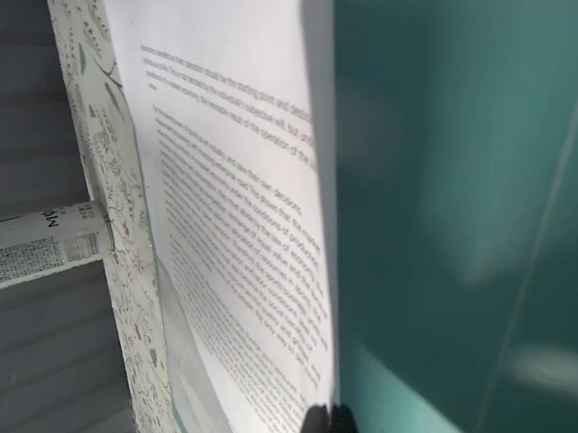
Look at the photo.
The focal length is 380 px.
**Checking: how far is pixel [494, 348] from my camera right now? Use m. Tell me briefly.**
From where the picture was taken, pixel [494, 348] is about 0.070 m away.

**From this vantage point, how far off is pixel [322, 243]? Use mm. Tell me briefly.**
From where the picture was taken, pixel [322, 243] is about 109 mm away.

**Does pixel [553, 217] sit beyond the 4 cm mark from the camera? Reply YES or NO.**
YES.

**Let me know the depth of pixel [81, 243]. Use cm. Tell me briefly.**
Pixel [81, 243] appears at a camera distance of 38.4 cm.

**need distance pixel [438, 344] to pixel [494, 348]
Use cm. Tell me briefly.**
The segment joining pixel [438, 344] and pixel [494, 348] has a length of 1.4 cm.

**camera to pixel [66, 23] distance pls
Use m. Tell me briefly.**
The distance between the lens and pixel [66, 23] is 0.342 m.

